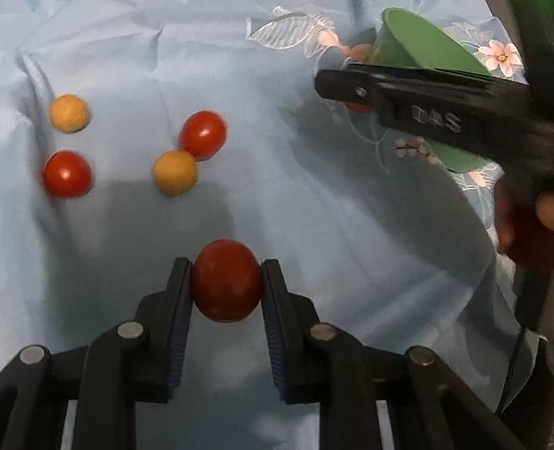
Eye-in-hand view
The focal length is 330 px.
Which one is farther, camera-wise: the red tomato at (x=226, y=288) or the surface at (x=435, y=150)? surface at (x=435, y=150)
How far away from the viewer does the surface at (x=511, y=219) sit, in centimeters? 14.2
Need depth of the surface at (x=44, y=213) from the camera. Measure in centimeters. 12.9
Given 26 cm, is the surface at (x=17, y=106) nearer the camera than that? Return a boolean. true
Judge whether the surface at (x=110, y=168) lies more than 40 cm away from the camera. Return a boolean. false
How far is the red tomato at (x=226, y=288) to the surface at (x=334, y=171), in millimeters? 163
